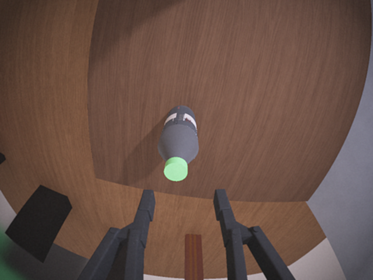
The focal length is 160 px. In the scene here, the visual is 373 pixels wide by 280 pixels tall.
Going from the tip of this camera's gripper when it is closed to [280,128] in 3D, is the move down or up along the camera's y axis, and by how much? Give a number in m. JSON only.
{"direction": "up", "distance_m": 0.080}

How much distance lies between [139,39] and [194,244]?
2.053 m

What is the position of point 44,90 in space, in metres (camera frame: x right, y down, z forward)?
(-1.266, -0.438, 0.951)

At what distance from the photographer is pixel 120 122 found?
386 millimetres

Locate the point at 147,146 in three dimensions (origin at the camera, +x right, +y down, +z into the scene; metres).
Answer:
(-0.105, 0.018, 0.418)

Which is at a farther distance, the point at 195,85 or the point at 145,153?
the point at 145,153

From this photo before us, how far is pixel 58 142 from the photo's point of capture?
46.86 inches

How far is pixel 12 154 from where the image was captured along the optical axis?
1293 millimetres

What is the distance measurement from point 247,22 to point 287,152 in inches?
15.14

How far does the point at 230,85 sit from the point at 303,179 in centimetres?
47.4

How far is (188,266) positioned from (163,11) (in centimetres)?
203.7

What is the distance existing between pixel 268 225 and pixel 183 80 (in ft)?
7.438

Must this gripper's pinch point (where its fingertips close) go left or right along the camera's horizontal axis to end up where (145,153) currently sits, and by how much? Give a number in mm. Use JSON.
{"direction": "left", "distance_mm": 112}

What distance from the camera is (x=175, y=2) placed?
253mm

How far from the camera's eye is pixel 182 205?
1.514 meters

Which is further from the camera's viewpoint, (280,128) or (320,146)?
(320,146)

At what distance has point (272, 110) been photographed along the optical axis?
1.203 ft

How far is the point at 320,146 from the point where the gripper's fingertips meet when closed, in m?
0.553

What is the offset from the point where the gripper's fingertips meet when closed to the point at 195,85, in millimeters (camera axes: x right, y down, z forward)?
(24, -172, 215)

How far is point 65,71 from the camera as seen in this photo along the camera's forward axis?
2.957ft

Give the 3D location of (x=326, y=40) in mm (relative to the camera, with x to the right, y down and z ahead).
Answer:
(404, -285, 258)

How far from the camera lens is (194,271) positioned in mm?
1324

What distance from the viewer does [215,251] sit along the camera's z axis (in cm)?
209.5

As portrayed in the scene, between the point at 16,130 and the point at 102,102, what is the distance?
6.614ft
